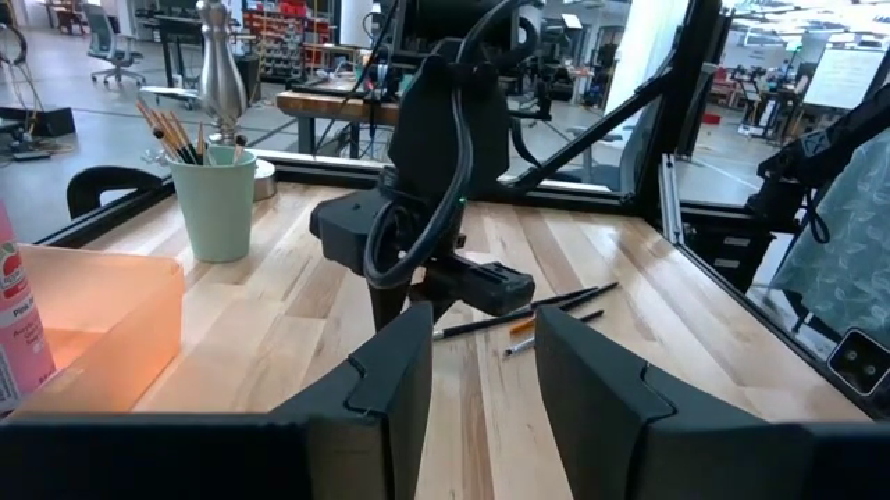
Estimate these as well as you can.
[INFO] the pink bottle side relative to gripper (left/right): left
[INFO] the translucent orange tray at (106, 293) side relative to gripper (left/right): left
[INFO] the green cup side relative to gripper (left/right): left
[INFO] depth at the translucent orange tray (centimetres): 34.3
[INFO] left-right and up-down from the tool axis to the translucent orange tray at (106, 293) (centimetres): left 27.4, down 8.9
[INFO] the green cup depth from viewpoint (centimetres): 43.4
